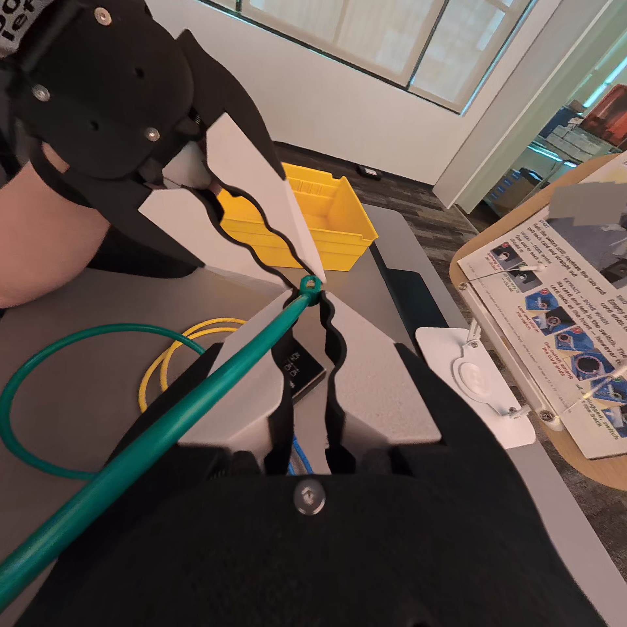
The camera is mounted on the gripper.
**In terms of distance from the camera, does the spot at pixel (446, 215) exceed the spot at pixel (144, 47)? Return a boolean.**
true

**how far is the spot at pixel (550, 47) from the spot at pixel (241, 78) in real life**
~2.60m

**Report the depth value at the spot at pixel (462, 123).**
~2.78m

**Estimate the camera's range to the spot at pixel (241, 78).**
~2.17m

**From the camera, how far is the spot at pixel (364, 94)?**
~2.42m

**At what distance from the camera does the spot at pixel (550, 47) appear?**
~2.20m

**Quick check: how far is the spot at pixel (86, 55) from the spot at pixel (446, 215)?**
~3.44m

